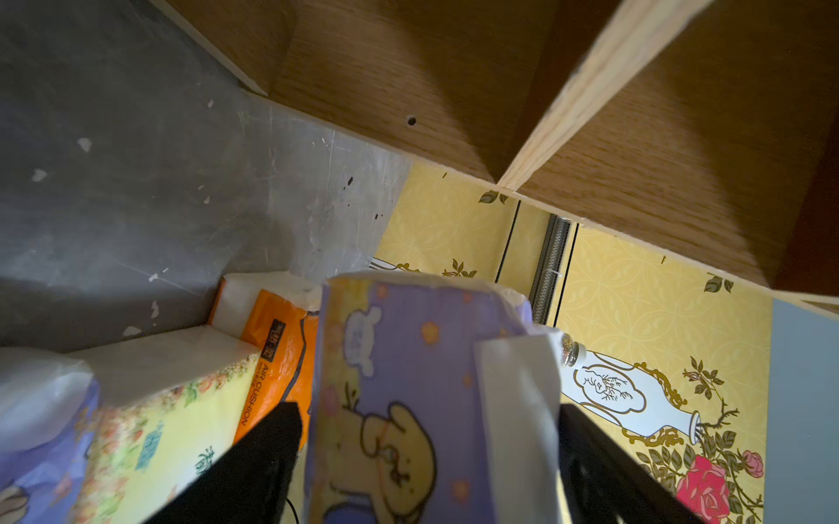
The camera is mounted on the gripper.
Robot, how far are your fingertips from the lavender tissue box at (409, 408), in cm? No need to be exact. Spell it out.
two centimetres

